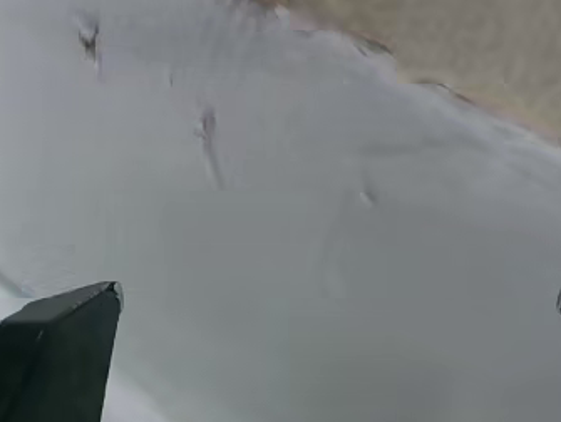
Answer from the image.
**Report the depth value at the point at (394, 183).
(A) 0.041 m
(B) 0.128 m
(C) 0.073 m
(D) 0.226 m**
(B)

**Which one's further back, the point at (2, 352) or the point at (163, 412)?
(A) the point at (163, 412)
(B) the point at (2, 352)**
(A)

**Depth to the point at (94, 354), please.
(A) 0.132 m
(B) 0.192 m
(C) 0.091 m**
(C)

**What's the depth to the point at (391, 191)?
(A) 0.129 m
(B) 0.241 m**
(A)

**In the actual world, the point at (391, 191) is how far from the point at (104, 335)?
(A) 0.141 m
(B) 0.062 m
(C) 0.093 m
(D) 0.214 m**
(B)

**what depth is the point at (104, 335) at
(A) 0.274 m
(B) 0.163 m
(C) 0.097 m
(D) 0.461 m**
(C)

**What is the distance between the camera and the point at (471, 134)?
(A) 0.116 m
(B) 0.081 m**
(A)

